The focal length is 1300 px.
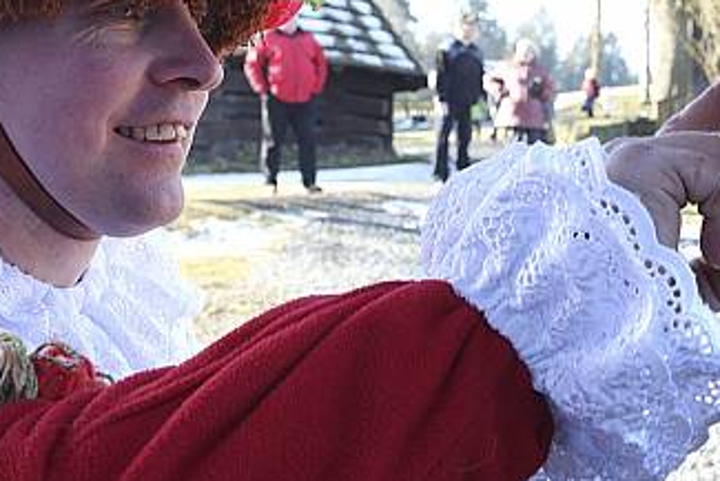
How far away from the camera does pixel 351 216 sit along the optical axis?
1036cm

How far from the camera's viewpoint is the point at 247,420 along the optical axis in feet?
3.49

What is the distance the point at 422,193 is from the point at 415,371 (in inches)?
445

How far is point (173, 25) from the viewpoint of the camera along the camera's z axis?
184 centimetres

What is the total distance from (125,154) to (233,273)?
237 inches

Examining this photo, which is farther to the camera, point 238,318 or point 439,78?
point 439,78

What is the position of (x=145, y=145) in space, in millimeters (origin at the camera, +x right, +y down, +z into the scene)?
(-299, -134, 1821)

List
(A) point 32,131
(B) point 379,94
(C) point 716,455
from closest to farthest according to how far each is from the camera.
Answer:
(A) point 32,131 < (C) point 716,455 < (B) point 379,94

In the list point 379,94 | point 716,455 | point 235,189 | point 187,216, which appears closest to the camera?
point 716,455

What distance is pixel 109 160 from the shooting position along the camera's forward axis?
5.88 feet

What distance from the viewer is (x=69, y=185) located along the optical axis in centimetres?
179

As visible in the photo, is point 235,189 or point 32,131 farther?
point 235,189

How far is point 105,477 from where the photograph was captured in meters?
1.08

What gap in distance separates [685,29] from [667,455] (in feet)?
45.0

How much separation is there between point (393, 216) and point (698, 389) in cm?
936

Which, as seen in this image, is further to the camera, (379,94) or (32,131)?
(379,94)

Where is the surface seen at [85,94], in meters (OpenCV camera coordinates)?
(-0.37, -0.20, 1.76)

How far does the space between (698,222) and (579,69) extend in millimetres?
76754

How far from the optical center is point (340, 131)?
17653mm

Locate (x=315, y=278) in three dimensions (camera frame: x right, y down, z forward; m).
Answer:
(-0.26, 0.22, 7.70)

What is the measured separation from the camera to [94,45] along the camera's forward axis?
1763mm

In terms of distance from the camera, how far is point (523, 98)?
561 inches

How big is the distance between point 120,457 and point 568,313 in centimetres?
39
